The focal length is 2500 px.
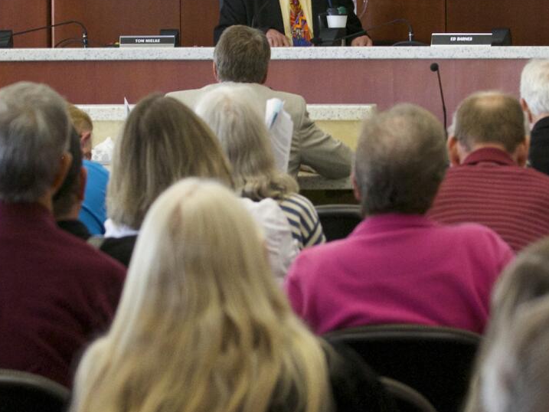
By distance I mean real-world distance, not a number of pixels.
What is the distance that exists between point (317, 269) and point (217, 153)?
0.90m

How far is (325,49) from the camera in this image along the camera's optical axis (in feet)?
36.7

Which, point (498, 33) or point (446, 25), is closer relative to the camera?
point (498, 33)

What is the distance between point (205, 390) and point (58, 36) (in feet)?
46.4

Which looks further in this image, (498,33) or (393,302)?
(498,33)

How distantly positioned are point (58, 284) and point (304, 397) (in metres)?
1.04

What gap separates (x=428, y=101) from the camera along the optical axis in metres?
11.2

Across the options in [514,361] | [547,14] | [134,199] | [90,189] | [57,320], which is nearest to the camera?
[514,361]

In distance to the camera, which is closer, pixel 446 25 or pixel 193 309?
pixel 193 309

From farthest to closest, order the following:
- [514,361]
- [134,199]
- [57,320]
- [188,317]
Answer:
1. [134,199]
2. [57,320]
3. [188,317]
4. [514,361]

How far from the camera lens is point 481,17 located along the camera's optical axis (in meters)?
16.4

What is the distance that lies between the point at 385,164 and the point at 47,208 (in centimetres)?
64

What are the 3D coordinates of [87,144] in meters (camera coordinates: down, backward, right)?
(-0.19, -7.60, -0.57)

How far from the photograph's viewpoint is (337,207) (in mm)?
6528

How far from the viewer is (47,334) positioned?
404 cm

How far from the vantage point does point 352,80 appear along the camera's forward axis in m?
11.3

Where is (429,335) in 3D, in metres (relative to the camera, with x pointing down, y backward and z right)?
(0.20, -3.76, 0.23)

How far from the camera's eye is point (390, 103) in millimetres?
11379

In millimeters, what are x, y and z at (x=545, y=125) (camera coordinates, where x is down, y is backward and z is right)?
(-233, -7201, 782)

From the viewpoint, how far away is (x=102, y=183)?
6.57m

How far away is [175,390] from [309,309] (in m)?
1.31

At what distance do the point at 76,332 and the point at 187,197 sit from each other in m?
0.88

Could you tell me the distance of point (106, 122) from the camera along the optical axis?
32.0 ft
